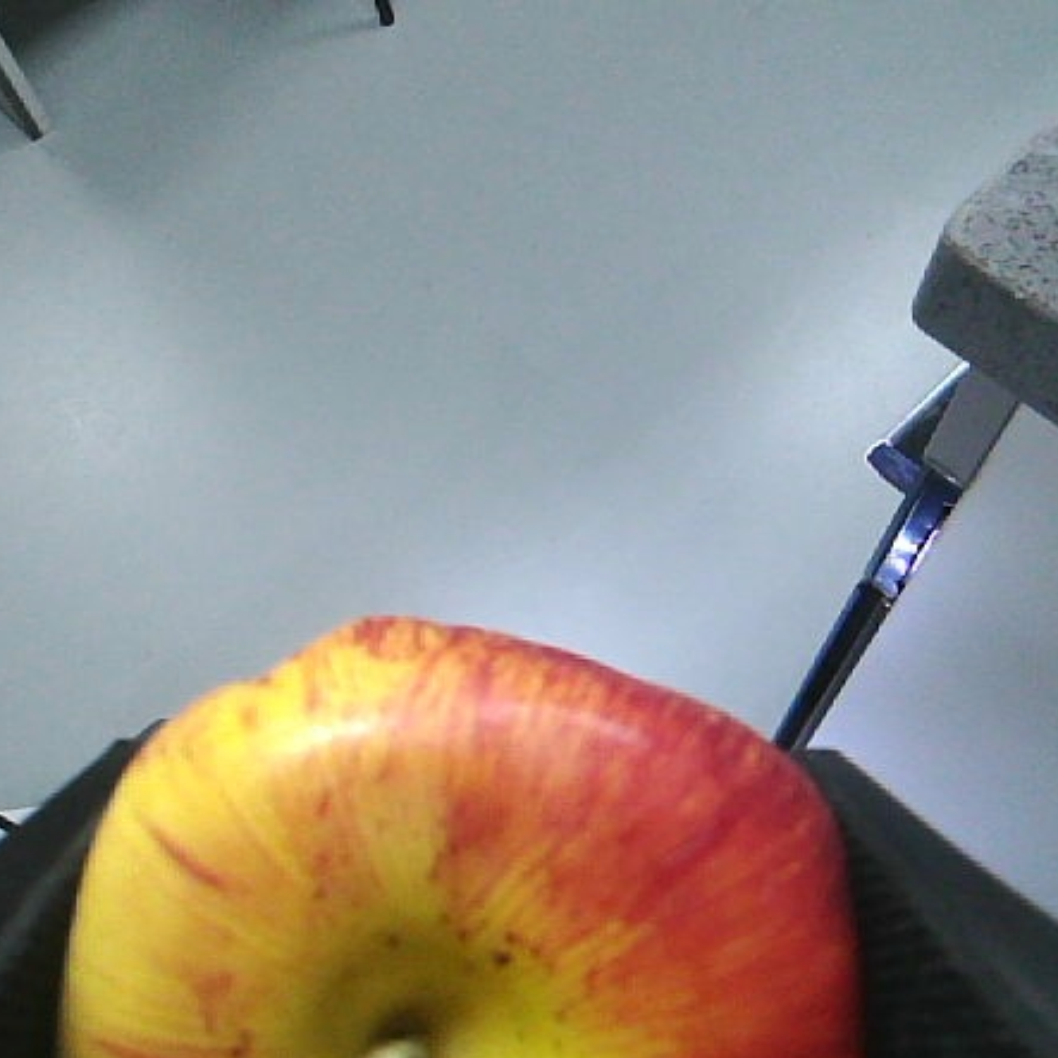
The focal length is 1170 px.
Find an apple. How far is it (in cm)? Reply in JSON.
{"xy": [440, 884], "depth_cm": 8.6}
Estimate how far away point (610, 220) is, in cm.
142.2
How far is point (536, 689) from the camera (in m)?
0.092
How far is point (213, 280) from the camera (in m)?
1.436
